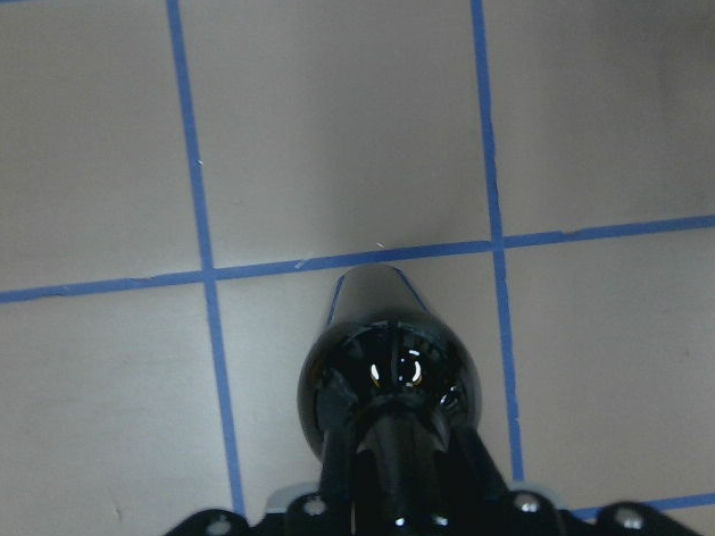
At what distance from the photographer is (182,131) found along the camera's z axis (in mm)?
429

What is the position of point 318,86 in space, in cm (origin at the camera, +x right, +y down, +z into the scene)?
(-3.1, -14.7, 42.6)

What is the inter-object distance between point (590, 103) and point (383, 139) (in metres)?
0.171

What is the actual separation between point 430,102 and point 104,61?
10.45 inches

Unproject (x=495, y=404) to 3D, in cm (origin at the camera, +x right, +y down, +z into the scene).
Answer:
(11.6, 11.6, 44.3)

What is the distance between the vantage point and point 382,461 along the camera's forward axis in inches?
5.42

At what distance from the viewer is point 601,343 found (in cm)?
44.0

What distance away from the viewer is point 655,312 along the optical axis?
0.439 m

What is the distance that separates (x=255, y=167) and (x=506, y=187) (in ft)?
0.678

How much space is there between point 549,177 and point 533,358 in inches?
5.95

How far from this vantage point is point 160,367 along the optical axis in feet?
1.448

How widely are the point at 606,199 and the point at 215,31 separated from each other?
0.347m

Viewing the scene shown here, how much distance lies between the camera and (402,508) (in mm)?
119

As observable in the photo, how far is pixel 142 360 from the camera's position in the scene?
1.447 ft

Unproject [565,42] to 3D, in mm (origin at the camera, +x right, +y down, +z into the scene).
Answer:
(169, -183, 424)

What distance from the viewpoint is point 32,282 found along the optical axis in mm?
437

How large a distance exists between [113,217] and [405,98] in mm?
258

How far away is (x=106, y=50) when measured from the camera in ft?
1.393
